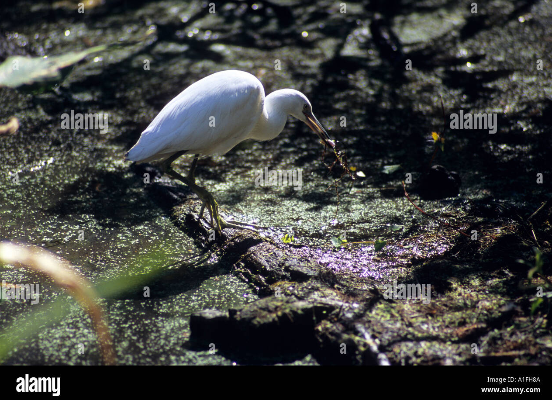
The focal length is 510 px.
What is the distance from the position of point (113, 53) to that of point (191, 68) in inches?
52.8

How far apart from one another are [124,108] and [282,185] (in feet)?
8.33

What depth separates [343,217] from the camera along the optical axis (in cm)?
439

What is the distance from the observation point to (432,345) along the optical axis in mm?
2765

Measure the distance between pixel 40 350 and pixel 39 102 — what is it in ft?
13.8

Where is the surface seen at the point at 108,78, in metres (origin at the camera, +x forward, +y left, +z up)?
(6.89, 2.28, 1.65)

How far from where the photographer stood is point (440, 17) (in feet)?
28.2

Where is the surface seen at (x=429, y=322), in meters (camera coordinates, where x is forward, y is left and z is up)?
(2.98, -0.90, -0.72)

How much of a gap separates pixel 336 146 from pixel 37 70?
121 inches

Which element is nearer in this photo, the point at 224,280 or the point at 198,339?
the point at 198,339

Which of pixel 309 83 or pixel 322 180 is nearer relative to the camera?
pixel 322 180

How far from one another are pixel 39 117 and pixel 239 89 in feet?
10.1

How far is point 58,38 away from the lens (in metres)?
7.94

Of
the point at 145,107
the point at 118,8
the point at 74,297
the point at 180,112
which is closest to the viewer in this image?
the point at 74,297

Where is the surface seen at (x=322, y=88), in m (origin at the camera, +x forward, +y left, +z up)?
(6.69, -0.61, 1.47)

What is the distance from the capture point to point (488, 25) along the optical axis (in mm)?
8199

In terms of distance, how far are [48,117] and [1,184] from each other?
1.47 m

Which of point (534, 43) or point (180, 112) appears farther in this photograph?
point (534, 43)

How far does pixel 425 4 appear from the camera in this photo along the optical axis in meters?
9.07

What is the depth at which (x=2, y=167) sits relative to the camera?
508cm

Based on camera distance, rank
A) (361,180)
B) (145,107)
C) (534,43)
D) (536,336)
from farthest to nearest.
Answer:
(534,43)
(145,107)
(361,180)
(536,336)

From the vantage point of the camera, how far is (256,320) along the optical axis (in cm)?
288

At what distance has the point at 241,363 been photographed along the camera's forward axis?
2.87 m
